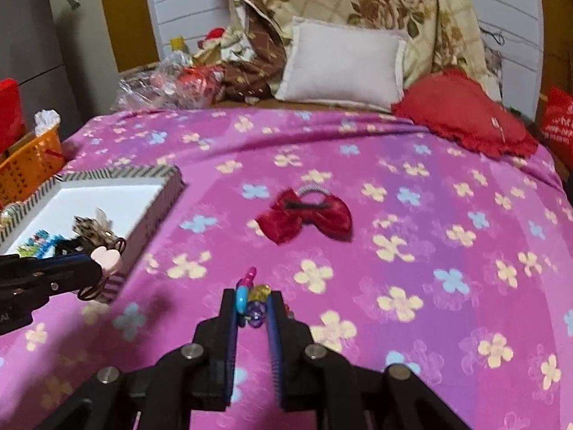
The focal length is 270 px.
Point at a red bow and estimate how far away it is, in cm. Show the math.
Pixel: (281, 223)
Edges: (256, 218), (349, 211)
Span in pixels = √((349 - 256)² + (218 - 211)²) = 93 px
True span ≈ 10.7 cm
Distance from the camera = focal length · true span / span in pixels = 270 · 10.7 / 93 = 31.1 cm
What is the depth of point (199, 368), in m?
0.07
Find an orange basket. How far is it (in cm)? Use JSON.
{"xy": [18, 181], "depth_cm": 49.0}
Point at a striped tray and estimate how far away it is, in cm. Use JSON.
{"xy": [137, 197], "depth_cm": 40.5}
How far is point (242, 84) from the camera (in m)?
0.81
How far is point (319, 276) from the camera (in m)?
0.26
